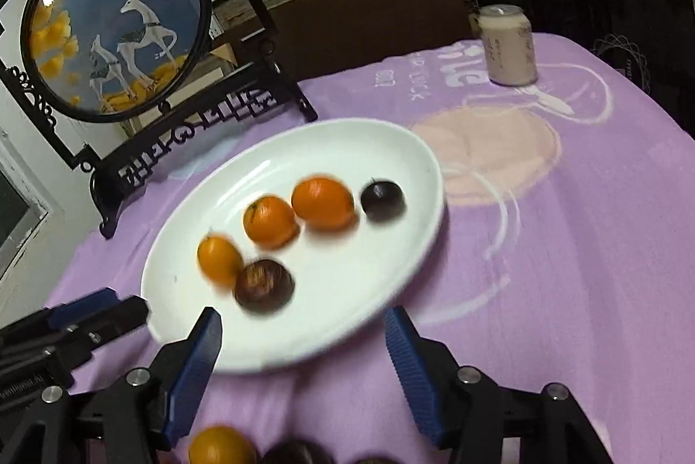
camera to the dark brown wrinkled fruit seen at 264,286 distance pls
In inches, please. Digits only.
8.0

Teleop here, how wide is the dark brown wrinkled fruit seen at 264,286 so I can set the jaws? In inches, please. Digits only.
1.5

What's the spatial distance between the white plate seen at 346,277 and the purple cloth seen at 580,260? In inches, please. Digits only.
6.0

